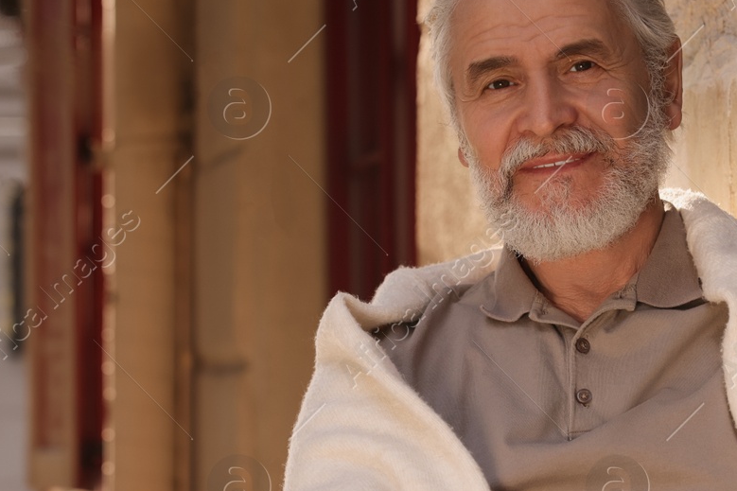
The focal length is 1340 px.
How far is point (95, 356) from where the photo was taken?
5.46 meters

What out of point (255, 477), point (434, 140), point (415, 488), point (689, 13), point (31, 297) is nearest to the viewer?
point (415, 488)

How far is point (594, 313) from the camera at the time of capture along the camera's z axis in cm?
171

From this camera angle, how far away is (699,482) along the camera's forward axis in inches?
62.0

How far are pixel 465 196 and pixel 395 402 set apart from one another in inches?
41.9

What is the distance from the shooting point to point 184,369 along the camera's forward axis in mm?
4963

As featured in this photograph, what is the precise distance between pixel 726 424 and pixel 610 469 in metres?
0.15

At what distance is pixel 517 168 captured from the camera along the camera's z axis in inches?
70.3

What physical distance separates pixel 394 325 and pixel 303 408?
18cm

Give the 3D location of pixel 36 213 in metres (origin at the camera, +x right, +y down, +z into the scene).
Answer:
(-1.39, -0.13, 5.71)

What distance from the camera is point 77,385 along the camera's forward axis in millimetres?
5254

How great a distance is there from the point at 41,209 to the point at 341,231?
5.79 feet

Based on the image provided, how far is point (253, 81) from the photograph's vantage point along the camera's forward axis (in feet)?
14.4

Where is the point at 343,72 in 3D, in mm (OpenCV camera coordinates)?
(-80, -573, 4491)

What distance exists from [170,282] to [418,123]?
229cm

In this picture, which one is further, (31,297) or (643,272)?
(31,297)

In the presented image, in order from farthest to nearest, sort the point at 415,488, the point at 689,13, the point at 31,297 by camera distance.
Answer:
the point at 31,297 → the point at 689,13 → the point at 415,488

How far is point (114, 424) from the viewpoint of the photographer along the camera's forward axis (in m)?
4.97

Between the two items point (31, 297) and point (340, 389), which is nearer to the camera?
point (340, 389)

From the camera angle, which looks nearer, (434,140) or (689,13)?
(689,13)

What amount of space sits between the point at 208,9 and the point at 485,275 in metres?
3.07

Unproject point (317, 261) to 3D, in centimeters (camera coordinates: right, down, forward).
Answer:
(-17, 5, 439)

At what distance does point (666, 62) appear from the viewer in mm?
1862
